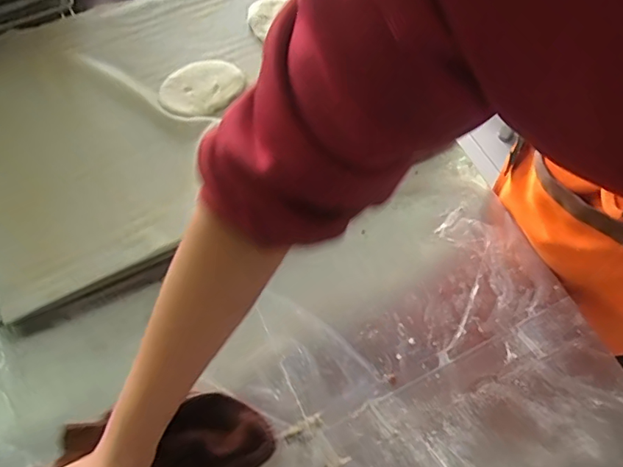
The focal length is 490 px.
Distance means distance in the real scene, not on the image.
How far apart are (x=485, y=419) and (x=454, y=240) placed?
19.7 centimetres

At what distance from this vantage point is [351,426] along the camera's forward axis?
463mm

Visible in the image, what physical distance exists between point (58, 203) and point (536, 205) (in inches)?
20.15

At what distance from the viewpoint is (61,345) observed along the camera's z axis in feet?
1.717

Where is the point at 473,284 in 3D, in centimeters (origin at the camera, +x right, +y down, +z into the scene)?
(17.9, 5.7, 52.8)

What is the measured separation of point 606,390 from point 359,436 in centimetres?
25.1

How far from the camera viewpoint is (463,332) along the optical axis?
1.645 feet

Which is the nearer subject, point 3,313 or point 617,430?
point 617,430

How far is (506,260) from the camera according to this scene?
0.536 meters

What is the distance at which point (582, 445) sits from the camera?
0.439 metres

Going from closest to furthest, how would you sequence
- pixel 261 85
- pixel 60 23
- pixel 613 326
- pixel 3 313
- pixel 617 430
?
pixel 261 85
pixel 617 430
pixel 3 313
pixel 613 326
pixel 60 23

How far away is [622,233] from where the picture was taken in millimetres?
416

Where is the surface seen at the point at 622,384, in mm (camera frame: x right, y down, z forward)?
(312, 151, 463)

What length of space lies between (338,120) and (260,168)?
53mm

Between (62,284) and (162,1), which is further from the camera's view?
(162,1)

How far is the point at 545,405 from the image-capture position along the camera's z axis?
0.459 meters

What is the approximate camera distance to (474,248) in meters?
0.547

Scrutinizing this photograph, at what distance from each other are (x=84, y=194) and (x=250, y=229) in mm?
330

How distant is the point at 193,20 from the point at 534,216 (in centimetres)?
51.4

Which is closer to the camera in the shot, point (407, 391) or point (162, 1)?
point (407, 391)

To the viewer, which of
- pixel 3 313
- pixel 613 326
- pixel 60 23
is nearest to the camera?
pixel 3 313

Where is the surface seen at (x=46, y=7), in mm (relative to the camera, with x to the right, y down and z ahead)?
(-340, -291, 682)

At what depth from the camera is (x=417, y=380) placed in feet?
1.576
